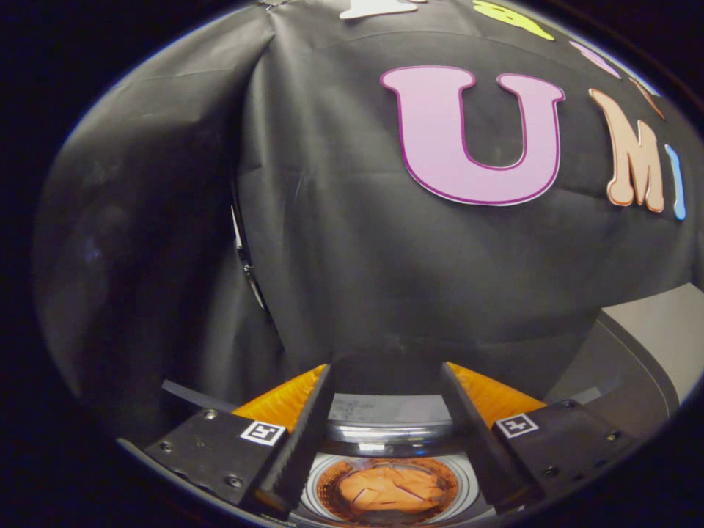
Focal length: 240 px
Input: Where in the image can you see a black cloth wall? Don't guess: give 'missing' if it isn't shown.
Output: 353,242
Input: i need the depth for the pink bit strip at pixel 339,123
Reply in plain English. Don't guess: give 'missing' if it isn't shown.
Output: missing
